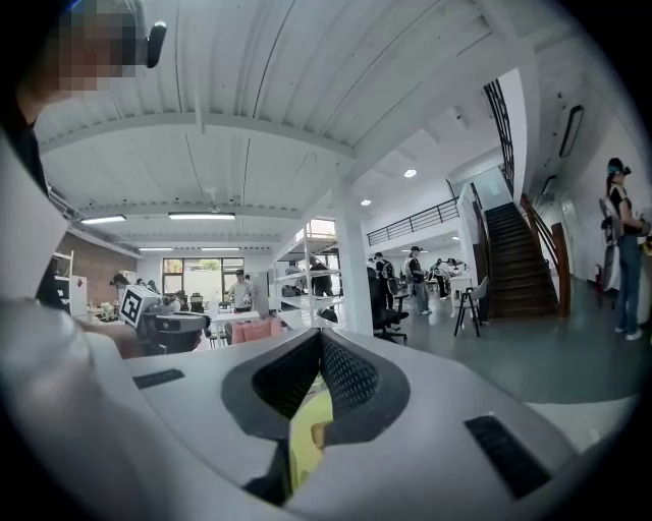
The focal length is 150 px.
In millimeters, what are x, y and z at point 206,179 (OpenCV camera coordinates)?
(-1734, -1126, 1841)

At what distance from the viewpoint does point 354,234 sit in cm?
187.0

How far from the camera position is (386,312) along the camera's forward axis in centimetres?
183.9

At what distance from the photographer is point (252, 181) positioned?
2129 mm

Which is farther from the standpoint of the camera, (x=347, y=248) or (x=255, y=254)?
(x=255, y=254)

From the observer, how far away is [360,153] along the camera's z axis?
63.23 inches

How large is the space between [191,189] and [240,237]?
2.521 m

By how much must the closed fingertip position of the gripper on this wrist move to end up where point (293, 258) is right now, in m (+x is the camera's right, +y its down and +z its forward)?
(-0.622, 0.041, 3.257)

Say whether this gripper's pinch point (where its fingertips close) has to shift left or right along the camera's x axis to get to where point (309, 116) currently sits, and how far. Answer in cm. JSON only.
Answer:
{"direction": "left", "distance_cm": 12.4}

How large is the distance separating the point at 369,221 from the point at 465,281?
6333 millimetres

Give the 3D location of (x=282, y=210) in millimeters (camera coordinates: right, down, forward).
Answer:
(-846, -956, 3161)

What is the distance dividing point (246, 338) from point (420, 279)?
344.8 centimetres

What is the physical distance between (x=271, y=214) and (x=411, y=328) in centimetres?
346.8

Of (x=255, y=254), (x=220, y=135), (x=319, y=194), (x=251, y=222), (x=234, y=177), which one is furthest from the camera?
(x=255, y=254)

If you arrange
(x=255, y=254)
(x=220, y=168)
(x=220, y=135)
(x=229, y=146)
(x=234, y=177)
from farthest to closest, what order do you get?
(x=255, y=254), (x=234, y=177), (x=220, y=168), (x=229, y=146), (x=220, y=135)

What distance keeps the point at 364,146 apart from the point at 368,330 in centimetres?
219.3

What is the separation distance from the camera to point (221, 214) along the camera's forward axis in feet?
7.354

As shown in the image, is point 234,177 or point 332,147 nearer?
point 332,147

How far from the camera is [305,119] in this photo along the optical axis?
126.5cm

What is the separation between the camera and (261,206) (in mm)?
2898

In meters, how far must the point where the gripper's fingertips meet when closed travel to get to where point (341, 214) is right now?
1.907

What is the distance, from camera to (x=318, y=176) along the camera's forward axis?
7.386ft

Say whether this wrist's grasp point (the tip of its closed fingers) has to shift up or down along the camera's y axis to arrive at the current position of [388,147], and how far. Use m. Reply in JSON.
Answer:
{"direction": "up", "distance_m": 1.223}

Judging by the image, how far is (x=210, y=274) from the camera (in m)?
5.169

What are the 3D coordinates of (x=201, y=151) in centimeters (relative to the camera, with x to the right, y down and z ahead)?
(-144.7, -124.2, 133.8)

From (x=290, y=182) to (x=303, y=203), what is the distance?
0.700 m
